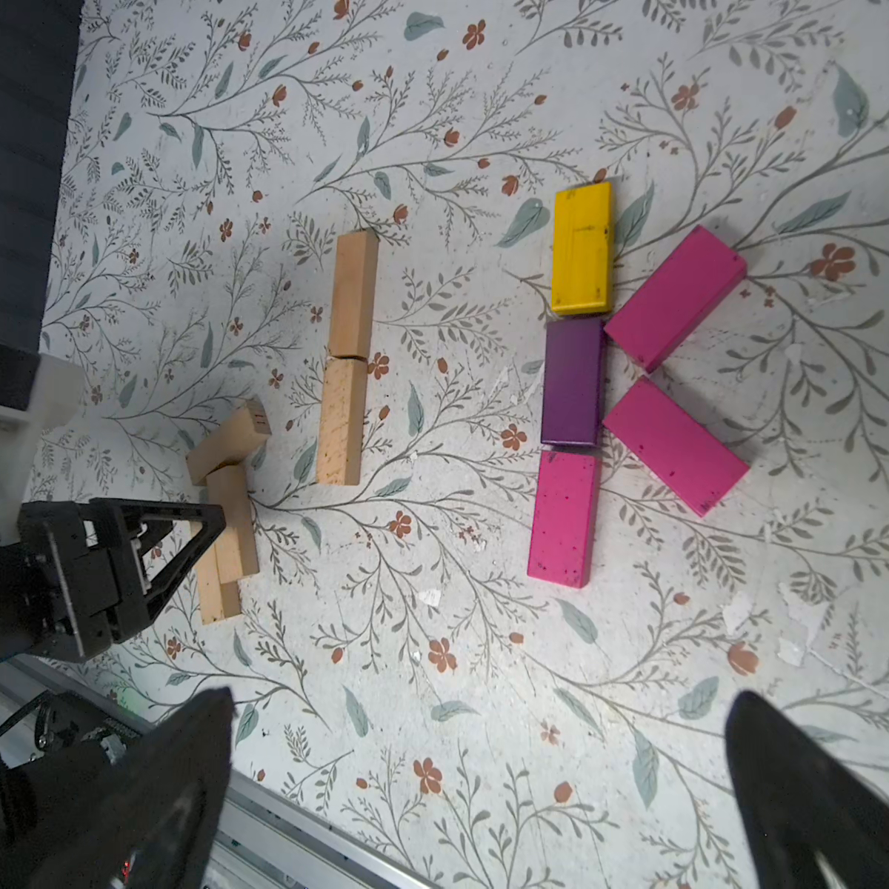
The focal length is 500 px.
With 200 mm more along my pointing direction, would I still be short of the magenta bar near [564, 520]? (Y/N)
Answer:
N
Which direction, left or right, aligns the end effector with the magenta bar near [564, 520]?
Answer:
right
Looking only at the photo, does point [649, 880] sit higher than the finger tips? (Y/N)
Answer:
N
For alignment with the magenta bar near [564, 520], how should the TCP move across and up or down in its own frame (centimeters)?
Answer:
right 3.9 cm, down 5.7 cm
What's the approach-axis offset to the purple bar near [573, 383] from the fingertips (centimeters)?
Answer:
17.3 cm
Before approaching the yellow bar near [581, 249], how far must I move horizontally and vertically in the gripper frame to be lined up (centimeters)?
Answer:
right 4.8 cm, up 5.4 cm
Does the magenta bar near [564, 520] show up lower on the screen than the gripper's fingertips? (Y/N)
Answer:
N
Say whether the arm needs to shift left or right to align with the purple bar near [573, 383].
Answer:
right
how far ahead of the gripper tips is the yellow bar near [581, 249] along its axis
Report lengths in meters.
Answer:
0.204 m
